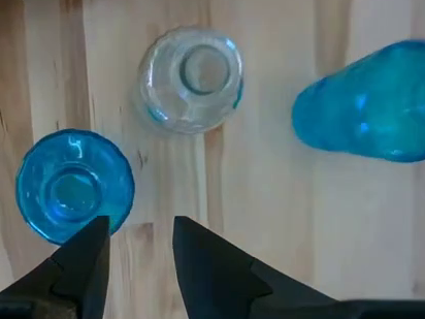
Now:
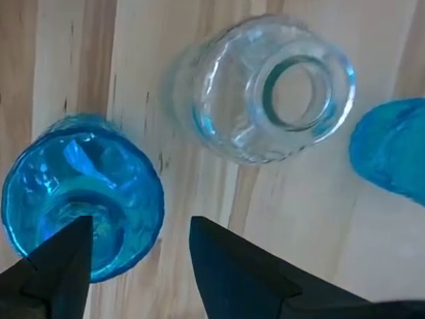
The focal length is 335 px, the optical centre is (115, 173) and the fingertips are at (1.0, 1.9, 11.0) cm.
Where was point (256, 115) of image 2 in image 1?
[182, 91]
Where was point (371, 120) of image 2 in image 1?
[303, 98]
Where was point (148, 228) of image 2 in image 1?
[121, 200]
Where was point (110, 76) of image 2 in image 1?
[89, 97]
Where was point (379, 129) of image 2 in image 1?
[308, 104]
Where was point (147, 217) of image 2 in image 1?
[119, 190]
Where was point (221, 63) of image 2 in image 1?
[154, 65]
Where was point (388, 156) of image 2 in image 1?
[317, 124]
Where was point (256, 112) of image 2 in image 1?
[181, 89]
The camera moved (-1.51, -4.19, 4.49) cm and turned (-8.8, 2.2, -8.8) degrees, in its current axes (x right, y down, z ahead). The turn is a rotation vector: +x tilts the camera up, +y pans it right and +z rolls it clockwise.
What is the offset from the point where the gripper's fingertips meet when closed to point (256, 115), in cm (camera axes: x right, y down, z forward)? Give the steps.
Match in image 1: (182, 91)
Lens distortion: small
With the camera's turn undone = (182, 91) rotated by (8.8, -2.2, 8.8) degrees = (188, 46)
Parallax in y = 46 - 115 = -69 px
Pixels from centre = 46 - 173 = -127 px
Depth = (focal length · move down - pixels from centre · move ahead) / parallax = (335 · (-4.19) - (-127) · 4.49) / (-69) = (-1403.65 - (-570.23)) / (-69) = -833.42 / (-69) = 12.1 cm
Right of the camera = (x - centre x) · depth / focal length = (256 - 115) · 12.1 / 335 = 5.1 cm
Down from the camera = (y - centre y) · depth / focal length = (115 - 173) · 12.1 / 335 = -2.1 cm
From the fingertips = (right, down, depth) - fingertips = (5.1, -2.1, 12.1) - (1.0, 1.9, 11.0) = (4.1, -4.0, 1.1) cm
Between the fingers? no
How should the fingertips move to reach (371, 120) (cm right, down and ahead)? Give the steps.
Match in image 1: (303, 98)
Lens distortion: small
With the camera's turn undone = (303, 98) rotated by (8.8, -2.2, 8.8) degrees = (307, 74)
Parallax in x = 307 - 371 = -64 px
Pixels from centre = 307 - 115 = 192 px
Depth = (focal length · move right - pixels from centre · move ahead) / parallax = (335 · (-1.51) - 192 · 4.49) / (-64) = (-505.85 - 862.08) / (-64) = -1367.93 / (-64) = 21.4 cm
Right of the camera ≈ 16.6 cm
Down from the camera ≈ -3.4 cm
From the fingertips = (right, down, depth) - fingertips = (16.6, -3.4, 21.4) - (1.0, 1.9, 11.0) = (15.6, -5.3, 10.4) cm
Between the fingers? no
